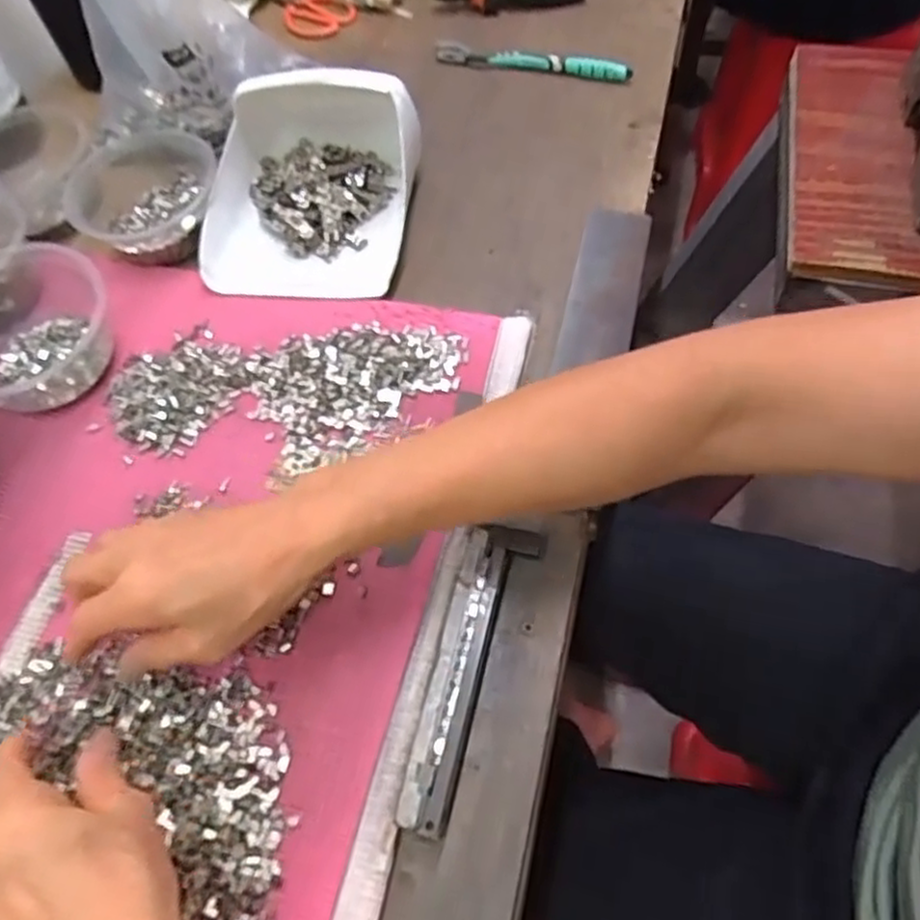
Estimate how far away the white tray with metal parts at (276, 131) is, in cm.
56.3
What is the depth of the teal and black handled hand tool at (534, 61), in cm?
69.8
